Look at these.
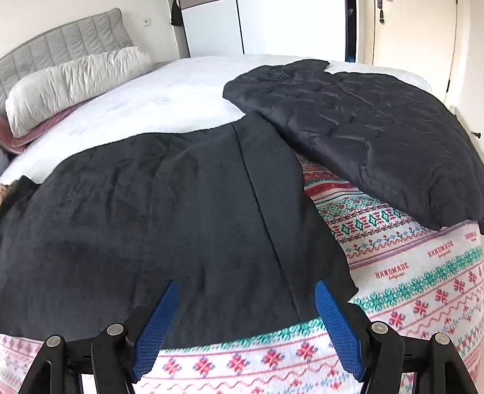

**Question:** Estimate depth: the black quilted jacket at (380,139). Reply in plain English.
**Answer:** The depth is 26.5 cm.

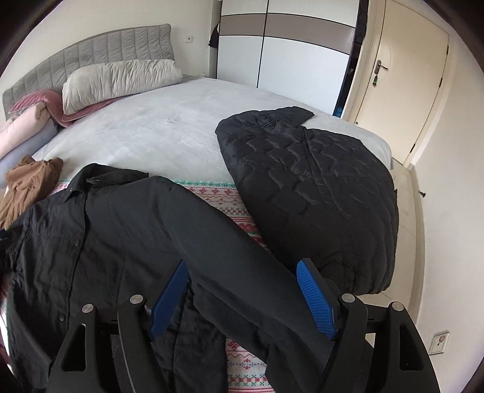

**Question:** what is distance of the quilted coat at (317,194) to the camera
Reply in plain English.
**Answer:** Close to 34.5 cm.

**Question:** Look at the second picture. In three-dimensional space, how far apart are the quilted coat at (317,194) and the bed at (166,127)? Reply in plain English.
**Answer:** Approximately 55.3 cm.

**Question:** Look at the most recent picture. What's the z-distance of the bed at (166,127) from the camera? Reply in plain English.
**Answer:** Somewhere near 58.3 cm.

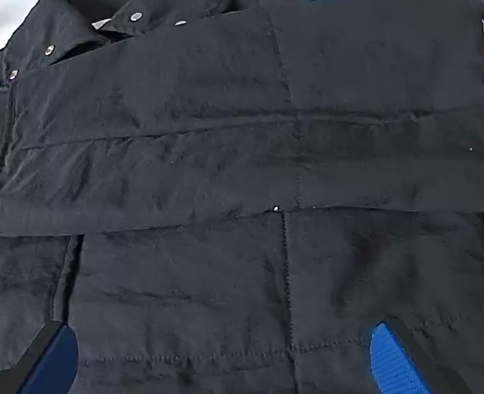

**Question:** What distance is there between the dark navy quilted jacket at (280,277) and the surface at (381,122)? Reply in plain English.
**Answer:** About 10.1 cm apart.

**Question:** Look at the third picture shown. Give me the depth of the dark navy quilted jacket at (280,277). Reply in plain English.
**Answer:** 20.4 cm.

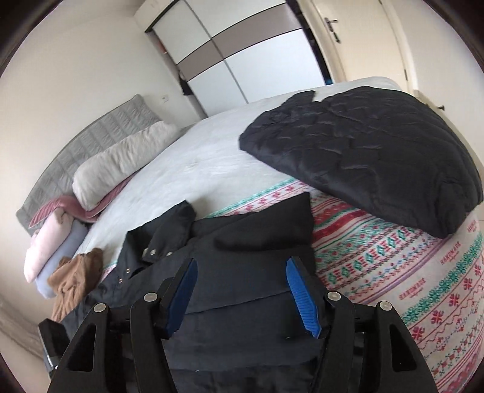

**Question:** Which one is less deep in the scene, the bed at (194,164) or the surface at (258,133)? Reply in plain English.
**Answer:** The surface at (258,133), I think.

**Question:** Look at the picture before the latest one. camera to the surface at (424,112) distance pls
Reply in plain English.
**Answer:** The camera is 22.8 cm from the surface at (424,112).

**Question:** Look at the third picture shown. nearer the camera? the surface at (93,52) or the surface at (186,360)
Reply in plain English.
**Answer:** The surface at (186,360) is closer.

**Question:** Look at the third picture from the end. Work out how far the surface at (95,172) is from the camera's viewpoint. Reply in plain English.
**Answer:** Its depth is about 32.3 cm.

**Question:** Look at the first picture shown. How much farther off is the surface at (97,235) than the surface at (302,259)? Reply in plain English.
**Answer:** Roughly 3.9 cm farther from the camera.

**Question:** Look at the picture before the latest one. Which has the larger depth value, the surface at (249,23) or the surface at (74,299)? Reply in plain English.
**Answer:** I'd go with the surface at (249,23).

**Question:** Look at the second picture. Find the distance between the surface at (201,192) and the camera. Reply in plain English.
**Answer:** The camera is 38.9 cm from the surface at (201,192).

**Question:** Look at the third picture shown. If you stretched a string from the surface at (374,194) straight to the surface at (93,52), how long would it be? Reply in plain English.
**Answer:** Best guess: 24.3 cm.

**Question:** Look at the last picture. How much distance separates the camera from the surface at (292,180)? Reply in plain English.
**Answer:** It's about 34.4 cm away.

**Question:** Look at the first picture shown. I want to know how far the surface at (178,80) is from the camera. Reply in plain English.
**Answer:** Close to 81.9 cm.

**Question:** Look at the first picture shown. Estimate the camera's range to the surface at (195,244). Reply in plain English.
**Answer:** 20.6 cm or so.

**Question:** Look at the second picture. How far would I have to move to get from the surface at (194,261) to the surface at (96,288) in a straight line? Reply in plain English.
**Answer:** It's about 18.6 cm.

